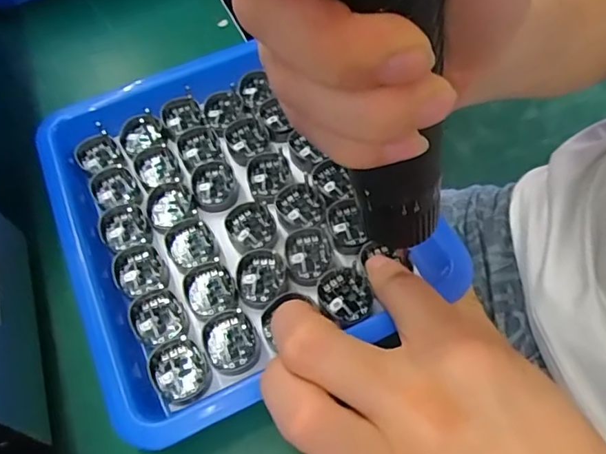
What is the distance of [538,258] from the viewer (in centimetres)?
35.8

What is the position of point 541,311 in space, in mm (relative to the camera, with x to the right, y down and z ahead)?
(153, 54, 331)

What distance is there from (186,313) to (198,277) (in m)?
0.020

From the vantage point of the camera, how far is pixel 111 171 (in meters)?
0.304

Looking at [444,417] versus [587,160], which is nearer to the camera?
[444,417]

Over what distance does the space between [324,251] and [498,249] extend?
0.199 m

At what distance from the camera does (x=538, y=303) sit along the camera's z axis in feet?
1.097

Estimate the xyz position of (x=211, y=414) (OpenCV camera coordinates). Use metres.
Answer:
(-0.038, 0.077, 0.213)

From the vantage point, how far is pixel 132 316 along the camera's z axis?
0.251 meters

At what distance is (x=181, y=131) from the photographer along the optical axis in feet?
1.070

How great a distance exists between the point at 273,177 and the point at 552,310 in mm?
195

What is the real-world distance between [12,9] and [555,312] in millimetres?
468

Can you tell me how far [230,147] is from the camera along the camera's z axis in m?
0.313

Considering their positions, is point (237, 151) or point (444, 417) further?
point (237, 151)

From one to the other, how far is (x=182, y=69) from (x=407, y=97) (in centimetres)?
22.8

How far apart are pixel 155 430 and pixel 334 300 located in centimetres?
9.7

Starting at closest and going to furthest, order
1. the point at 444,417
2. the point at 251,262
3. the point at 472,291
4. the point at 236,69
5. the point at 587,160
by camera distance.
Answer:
the point at 444,417 < the point at 472,291 < the point at 251,262 < the point at 236,69 < the point at 587,160

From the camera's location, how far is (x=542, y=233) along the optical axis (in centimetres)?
37.0

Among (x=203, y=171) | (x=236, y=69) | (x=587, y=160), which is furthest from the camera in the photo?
(x=587, y=160)

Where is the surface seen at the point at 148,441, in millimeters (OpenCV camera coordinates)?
(-61, 85, 208)

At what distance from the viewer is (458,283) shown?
23.7 cm

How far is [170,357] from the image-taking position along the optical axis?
0.242 metres

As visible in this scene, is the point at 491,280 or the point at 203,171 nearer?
the point at 203,171
